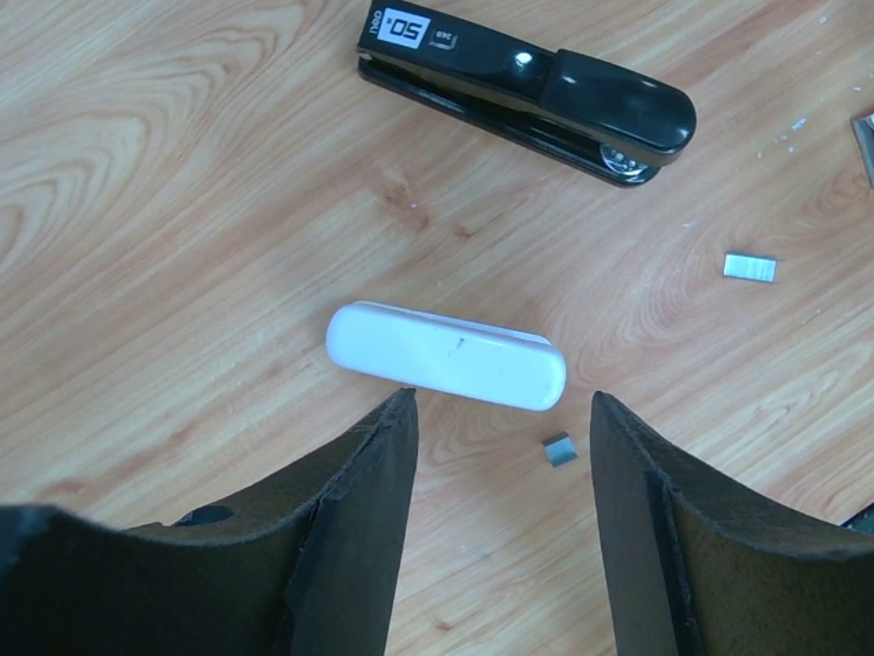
Which way is the black stapler from the fingertips, left or right, and how far? Should be 1.0 in to the right.
How far must the jaws travel forward to reach the level of the black stapler? Approximately 5.5 in.
